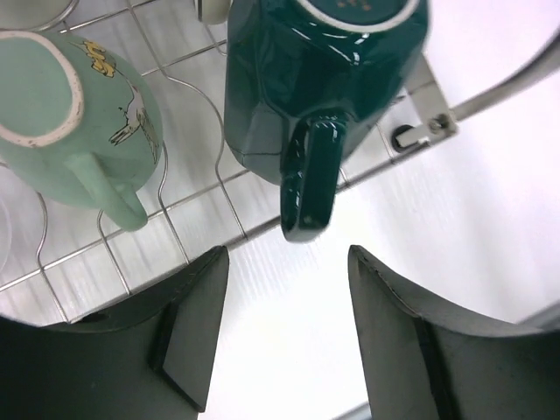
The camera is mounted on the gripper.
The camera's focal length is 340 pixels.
- Would you say the light green mug @ (x=79, y=114) sits under 0.3 m away from the camera? (yes/no)
- Yes
- Would you say the teal mug @ (x=315, y=79) sits under 0.07 m away from the camera? (yes/no)
- No
- Would you say point (x=346, y=276) sits under 0.36 m away from the camera? (yes/no)
- Yes
- Would you say point (x=61, y=265) sits under 0.51 m away from the camera? (yes/no)
- Yes
